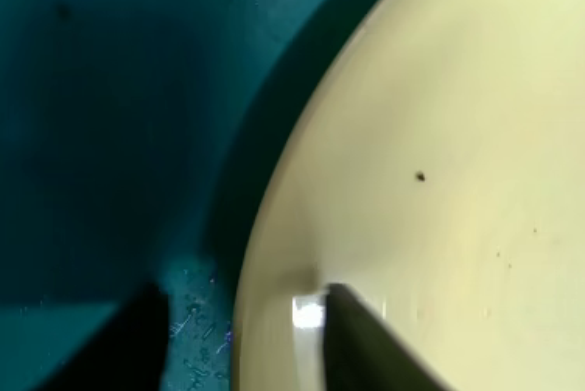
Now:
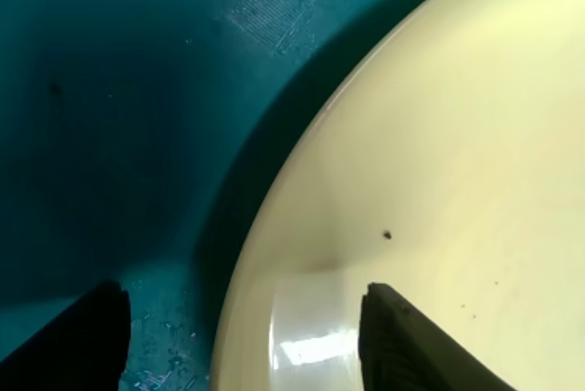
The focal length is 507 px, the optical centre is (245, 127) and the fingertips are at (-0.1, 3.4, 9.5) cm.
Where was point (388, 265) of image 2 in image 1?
[419, 211]
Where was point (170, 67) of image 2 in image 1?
out of view
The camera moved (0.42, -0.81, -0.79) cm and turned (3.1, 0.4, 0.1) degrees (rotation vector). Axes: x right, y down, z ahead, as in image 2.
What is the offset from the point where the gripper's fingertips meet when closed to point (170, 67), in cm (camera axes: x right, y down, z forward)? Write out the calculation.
In image 1: out of view, so can't triangulate
Estimated depth ≈ 10.0 cm
Right of the camera = (x − centre x) × depth ÷ focal length = (170 − 245) × 10.0 ÷ 507 = -1.5 cm
Down from the camera = (y − centre y) × depth ÷ focal length = (67 − 127) × 10.0 ÷ 507 = -1.2 cm
Offset = (right, down, depth) − fingertips = (-1.5, -1.2, 10.0) − (-0.1, 3.4, 9.5) = (-1.4, -4.6, 0.5) cm
Between the fingers? no
